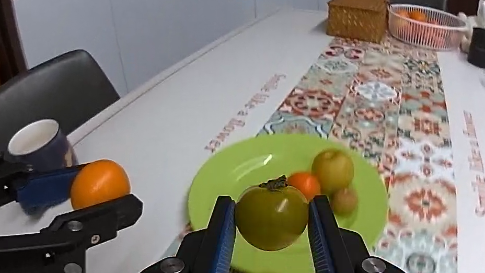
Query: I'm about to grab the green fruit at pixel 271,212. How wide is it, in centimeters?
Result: Edge to edge, the green fruit at pixel 271,212 spans 2.6 cm.
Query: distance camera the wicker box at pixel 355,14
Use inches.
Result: The wicker box at pixel 355,14 appears at a camera distance of 32.5 in.
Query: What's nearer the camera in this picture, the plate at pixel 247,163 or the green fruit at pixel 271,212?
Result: Looking at the plate at pixel 247,163 and the green fruit at pixel 271,212, the camera sits closer to the green fruit.
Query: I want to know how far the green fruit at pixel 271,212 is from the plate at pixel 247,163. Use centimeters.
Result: The Euclidean distance from the green fruit at pixel 271,212 to the plate at pixel 247,163 measures 29.5 cm.
